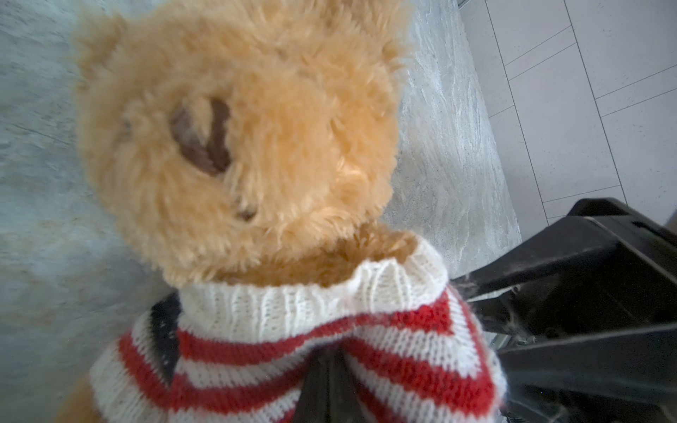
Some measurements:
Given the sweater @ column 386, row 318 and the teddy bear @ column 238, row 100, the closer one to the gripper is the sweater.
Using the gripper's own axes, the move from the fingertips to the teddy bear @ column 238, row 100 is 2.1 cm to the left, 8.7 cm up and 0.5 cm forward.
